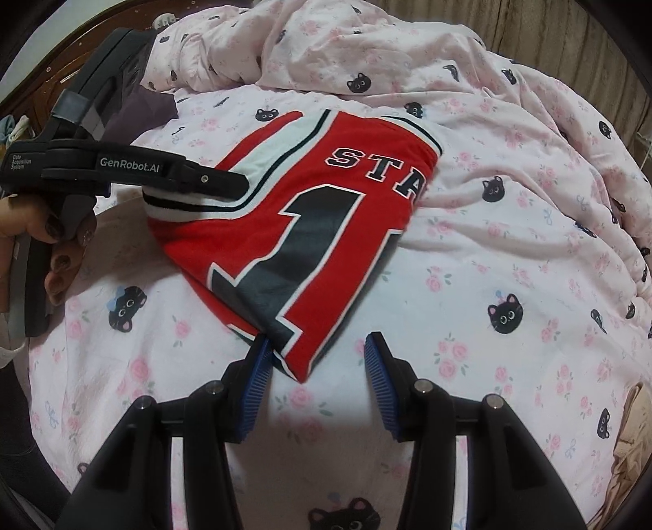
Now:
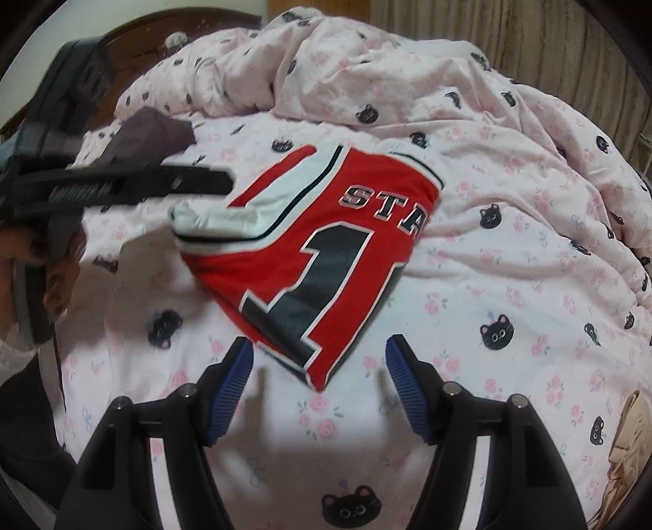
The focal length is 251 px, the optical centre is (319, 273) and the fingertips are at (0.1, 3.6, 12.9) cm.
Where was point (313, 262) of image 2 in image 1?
[293, 227]
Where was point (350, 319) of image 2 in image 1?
[336, 294]
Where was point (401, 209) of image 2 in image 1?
[396, 171]
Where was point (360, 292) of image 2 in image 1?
[349, 262]
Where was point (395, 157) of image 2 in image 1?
[390, 120]
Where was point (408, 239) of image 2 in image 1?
[406, 203]
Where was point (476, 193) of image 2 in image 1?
[478, 164]
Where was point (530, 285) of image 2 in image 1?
[536, 265]
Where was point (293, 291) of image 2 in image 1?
[268, 260]
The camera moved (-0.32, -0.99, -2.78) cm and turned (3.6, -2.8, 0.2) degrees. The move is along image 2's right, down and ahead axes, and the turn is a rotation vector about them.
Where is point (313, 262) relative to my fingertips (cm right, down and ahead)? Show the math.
In image 1: (293, 227)
Lens distortion: small
Corrected for the turn = (293, 227) rotated by (-3.6, 2.8, -0.2) degrees = (305, 243)
Shift in y = 243 - 262 = -19 px
Pixels from centre = 243 - 273 = -30 px
Depth = (focal length · move down - pixels from centre · move ahead) / shift = (251 · (-0.99) - (-30) · (-2.78)) / (-19) = (-248.49 - 83.4) / (-19) = -331.89 / (-19) = 17.5 cm
Right of the camera = (x - centre x) · depth / focal length = (313 - 319) · 17.5 / 251 = -0.4 cm
Down from the camera = (y - centre y) · depth / focal length = (262 - 273) · 17.5 / 251 = -0.8 cm
Offset = (right, down, depth) - fingertips = (-0.4, -0.8, 17.5) - (0.1, 3.6, 12.9) = (-0.5, -4.4, 4.6) cm
Would the fingertips close on that exact spot? no
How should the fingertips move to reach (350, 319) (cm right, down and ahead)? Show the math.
In image 1: (336, 294)
Lens distortion: small
Corrected for the turn = (336, 294) rotated by (-3.6, 2.8, -0.2) degrees = (349, 310)
Shift in y = 310 - 319 = -9 px, too small to triangulate
Depth by eye ≈ 14.8 cm
Right of the camera = (x - centre x) · depth / focal length = (350 - 319) · 14.8 / 251 = 1.8 cm
Down from the camera = (y - centre y) · depth / focal length = (319 - 273) · 14.8 / 251 = 2.7 cm
Offset = (right, down, depth) - fingertips = (1.8, 2.7, 14.8) - (0.1, 3.6, 12.9) = (1.7, -0.9, 1.9) cm
Would the fingertips close on that exact spot? no
